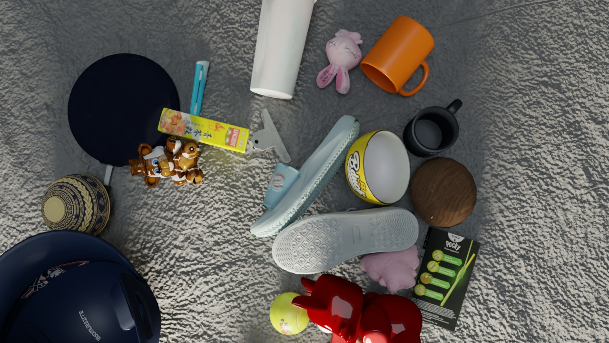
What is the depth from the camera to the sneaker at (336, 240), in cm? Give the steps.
Edge pixels: (272, 257), (416, 217)
Actual span parallel to the image plane ≈ 23.7 cm
Span in pixels = √((416 − 272)² + (257 − 217)²) = 149 px
Focal length ≈ 440 px
Depth = focal length × actual span / span in pixels = 440 × 23.7 / 149 = 70.0 cm
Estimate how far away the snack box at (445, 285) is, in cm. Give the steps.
Edge pixels: (455, 234), (427, 322)
Actual span parallel to the image plane ≈ 15.1 cm
Span in pixels = √((455 − 427)² + (322 − 234)²) = 92 px
Depth = focal length × actual span / span in pixels = 440 × 15.1 / 92 = 72.2 cm
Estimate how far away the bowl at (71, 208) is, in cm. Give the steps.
Edge pixels: (41, 205), (110, 205)
Actual span parallel to the image plane ≈ 11.5 cm
Span in pixels = 110 − 41 = 69 px
Depth = focal length × actual span / span in pixels = 440 × 11.5 / 69 = 73.3 cm
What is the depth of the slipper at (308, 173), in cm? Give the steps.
Edge pixels: (356, 119), (260, 237)
Actual span parallel to the image plane ≈ 24.4 cm
Span in pixels = √((356 − 260)² + (237 − 119)²) = 152 px
Depth = focal length × actual span / span in pixels = 440 × 24.4 / 152 = 70.6 cm
